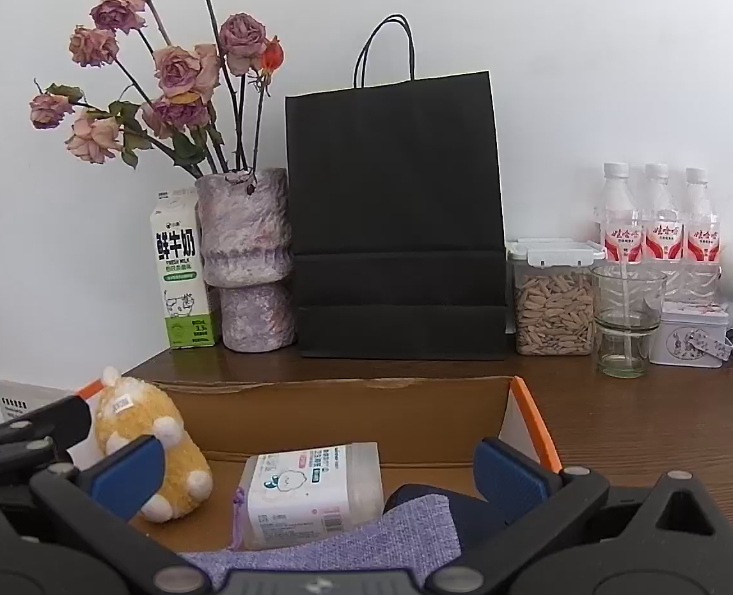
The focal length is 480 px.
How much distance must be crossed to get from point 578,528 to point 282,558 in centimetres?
17.9

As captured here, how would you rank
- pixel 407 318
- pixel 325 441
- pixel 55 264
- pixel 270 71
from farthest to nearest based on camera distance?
pixel 55 264
pixel 407 318
pixel 270 71
pixel 325 441

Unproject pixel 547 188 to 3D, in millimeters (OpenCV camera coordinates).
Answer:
(242, -146, 593)

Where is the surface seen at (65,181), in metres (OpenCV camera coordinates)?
(-0.584, -0.239, 0.783)

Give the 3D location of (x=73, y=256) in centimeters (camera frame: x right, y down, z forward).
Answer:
(-58.0, -9.0, 81.9)

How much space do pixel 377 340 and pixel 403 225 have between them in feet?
0.464

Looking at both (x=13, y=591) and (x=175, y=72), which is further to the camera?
(x=175, y=72)

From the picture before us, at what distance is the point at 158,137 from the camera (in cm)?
59.3

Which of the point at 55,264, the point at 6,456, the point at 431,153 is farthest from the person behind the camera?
the point at 55,264

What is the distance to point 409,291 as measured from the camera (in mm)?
553

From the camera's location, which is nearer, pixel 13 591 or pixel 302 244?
pixel 13 591

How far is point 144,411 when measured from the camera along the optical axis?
0.806 feet

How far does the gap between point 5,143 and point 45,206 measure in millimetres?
221

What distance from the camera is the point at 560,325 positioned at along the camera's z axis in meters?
0.523

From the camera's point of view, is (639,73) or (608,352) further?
(639,73)

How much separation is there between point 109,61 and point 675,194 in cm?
77.2

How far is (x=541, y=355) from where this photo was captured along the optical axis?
0.538 metres

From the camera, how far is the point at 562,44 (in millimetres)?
540

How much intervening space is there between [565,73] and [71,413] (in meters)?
0.650

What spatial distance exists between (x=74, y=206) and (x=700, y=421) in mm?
1019

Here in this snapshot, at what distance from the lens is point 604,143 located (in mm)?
557

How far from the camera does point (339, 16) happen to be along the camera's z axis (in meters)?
0.602

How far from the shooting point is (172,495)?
261 millimetres
